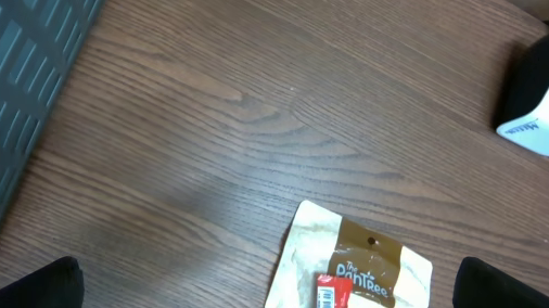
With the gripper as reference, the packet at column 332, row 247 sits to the right.
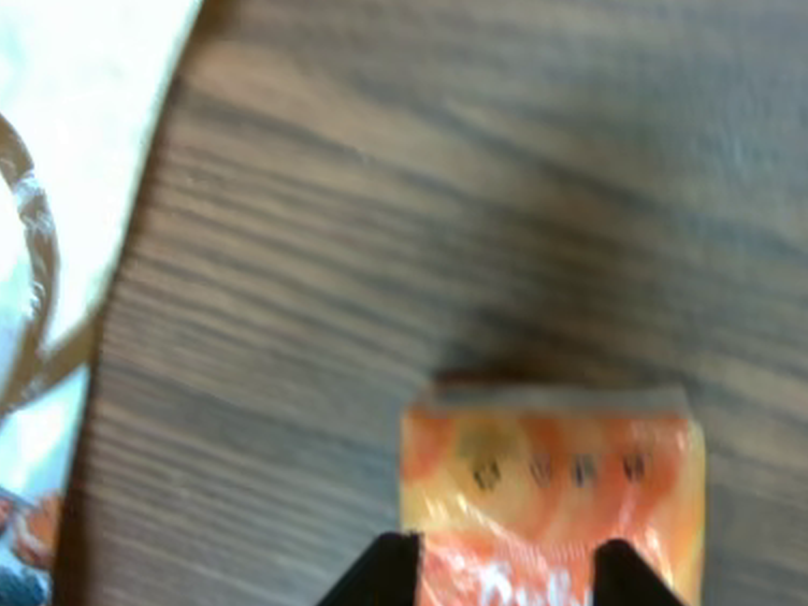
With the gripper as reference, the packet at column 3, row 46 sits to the left.
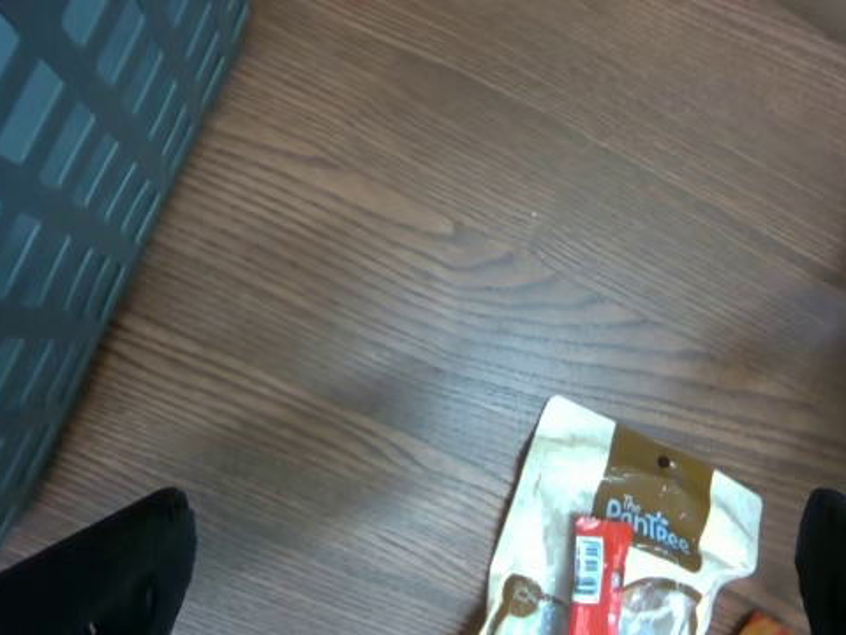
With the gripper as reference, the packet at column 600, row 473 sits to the right.
